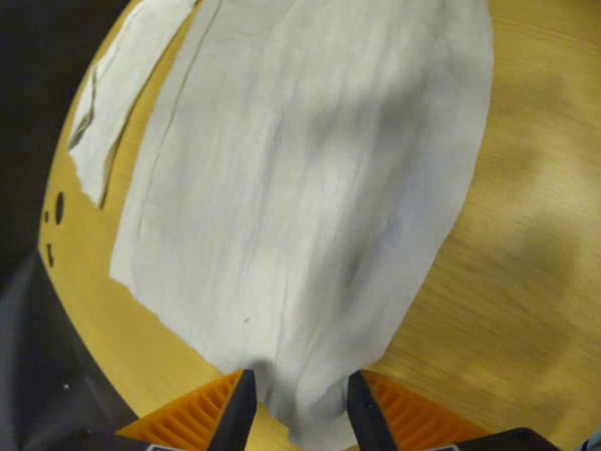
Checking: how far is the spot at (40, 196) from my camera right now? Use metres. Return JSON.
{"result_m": 0.440}

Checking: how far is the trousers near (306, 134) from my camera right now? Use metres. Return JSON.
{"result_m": 0.155}

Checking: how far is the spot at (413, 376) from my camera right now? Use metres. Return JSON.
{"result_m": 0.121}

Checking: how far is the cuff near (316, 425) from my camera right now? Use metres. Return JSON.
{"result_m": 0.135}

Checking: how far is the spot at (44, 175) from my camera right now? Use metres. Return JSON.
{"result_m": 0.433}

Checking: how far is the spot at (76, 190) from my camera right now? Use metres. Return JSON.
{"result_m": 0.368}

